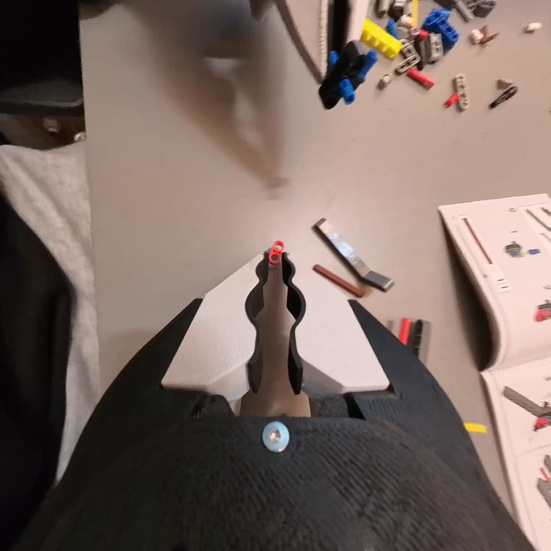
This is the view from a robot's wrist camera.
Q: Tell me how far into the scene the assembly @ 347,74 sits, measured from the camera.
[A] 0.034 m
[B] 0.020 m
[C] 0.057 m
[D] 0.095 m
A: [D] 0.095 m
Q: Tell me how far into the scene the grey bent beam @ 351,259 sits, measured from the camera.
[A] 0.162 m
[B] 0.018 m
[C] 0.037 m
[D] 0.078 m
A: [A] 0.162 m
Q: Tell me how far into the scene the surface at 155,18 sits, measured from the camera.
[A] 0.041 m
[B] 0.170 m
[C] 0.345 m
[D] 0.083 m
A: [B] 0.170 m
